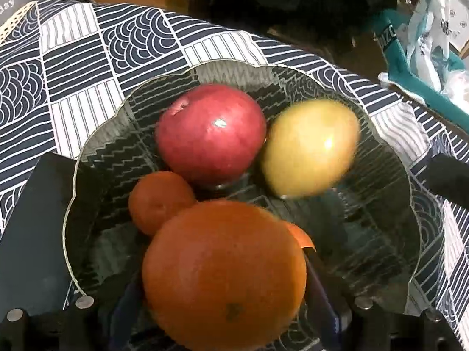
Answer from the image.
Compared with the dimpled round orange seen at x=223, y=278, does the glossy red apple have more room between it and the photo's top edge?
No

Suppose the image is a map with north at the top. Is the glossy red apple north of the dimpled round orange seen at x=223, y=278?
Yes

